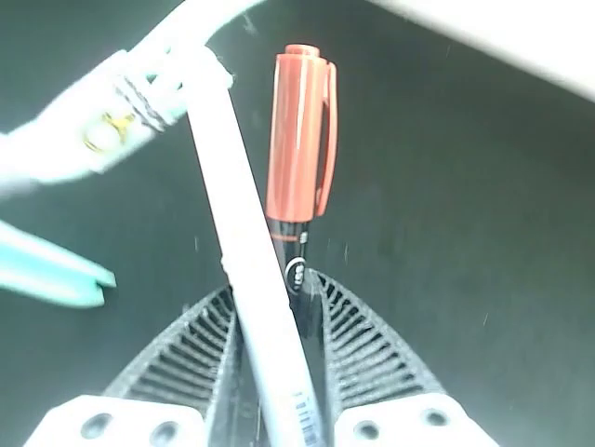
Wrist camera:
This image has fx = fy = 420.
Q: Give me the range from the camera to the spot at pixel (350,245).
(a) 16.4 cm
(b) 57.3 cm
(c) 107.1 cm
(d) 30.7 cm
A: (d) 30.7 cm
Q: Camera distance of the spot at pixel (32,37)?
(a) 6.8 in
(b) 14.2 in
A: (b) 14.2 in
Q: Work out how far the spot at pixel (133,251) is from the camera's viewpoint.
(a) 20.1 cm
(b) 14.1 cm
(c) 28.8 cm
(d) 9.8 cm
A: (c) 28.8 cm
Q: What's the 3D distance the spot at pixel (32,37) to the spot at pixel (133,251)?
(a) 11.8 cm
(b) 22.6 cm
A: (b) 22.6 cm
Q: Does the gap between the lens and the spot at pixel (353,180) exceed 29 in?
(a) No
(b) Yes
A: (a) No
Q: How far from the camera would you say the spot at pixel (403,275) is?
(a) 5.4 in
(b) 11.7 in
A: (b) 11.7 in
